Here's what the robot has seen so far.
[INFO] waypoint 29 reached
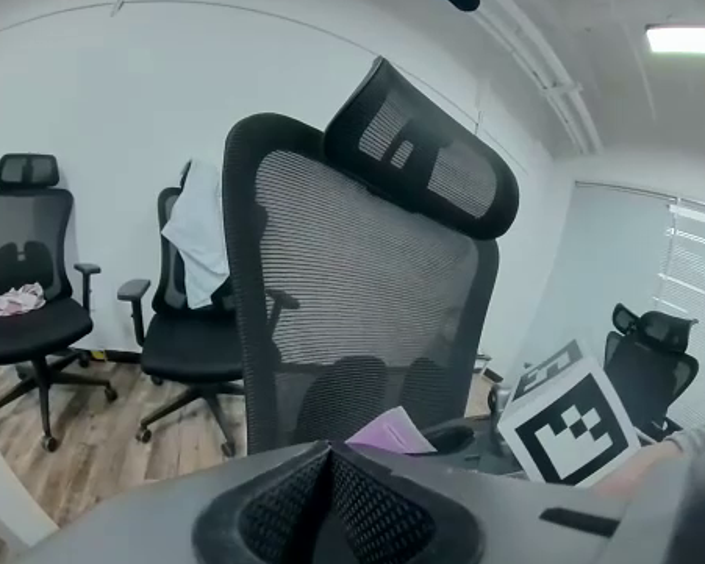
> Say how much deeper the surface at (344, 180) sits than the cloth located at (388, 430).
12.1 centimetres
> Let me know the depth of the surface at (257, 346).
21.5 centimetres
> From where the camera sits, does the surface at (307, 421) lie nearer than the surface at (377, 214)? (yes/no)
yes
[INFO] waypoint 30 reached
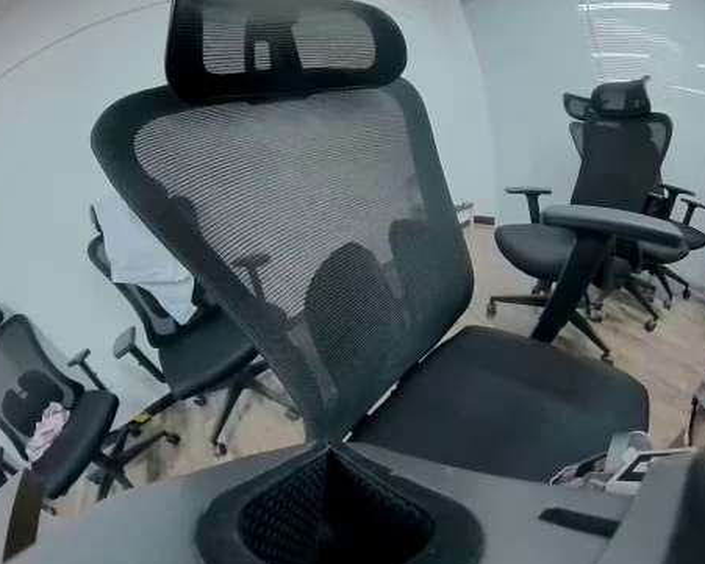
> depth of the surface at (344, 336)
29.1 centimetres
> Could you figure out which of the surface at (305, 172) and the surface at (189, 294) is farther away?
the surface at (189, 294)
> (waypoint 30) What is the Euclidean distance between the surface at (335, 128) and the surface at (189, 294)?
93.0 centimetres
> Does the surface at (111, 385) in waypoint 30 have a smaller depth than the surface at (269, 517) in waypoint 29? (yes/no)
no
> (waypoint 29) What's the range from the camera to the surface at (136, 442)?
56.7 centimetres
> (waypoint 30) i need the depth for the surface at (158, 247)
79.7 centimetres
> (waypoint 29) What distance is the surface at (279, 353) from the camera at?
23.0 centimetres
